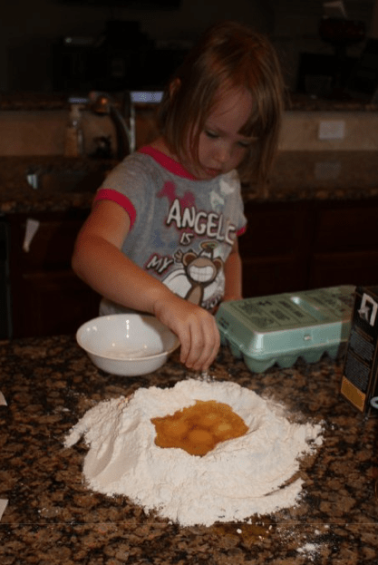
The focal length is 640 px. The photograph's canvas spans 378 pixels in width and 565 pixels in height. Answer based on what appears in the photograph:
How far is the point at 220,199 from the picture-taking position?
140 cm

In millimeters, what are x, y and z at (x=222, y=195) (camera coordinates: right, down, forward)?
(74, -191, 1407)

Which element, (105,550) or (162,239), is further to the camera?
(162,239)

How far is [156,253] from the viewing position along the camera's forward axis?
1324mm

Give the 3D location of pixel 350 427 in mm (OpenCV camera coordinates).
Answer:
(226, 203, 897)

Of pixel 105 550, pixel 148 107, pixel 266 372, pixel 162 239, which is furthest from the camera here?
pixel 148 107

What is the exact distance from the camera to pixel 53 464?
2.59ft

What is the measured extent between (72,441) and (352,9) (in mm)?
3805

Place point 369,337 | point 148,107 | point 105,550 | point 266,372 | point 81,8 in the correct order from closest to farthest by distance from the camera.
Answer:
point 105,550
point 369,337
point 266,372
point 148,107
point 81,8

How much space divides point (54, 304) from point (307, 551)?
1462 mm

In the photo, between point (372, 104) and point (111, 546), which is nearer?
point (111, 546)

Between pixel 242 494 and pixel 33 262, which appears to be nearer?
pixel 242 494

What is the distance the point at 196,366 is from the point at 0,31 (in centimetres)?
486

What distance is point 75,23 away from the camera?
17.0ft

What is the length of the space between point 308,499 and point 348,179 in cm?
174

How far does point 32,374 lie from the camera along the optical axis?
3.29ft

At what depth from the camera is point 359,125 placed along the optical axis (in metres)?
2.72

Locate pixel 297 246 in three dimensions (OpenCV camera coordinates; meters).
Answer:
(0.38, -0.13, 2.24)

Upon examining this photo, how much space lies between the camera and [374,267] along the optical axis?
93.7 inches

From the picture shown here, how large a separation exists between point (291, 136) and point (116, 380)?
1893mm

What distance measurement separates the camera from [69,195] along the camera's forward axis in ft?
6.35

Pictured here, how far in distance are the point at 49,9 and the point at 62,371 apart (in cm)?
476

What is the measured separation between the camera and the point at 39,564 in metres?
0.64
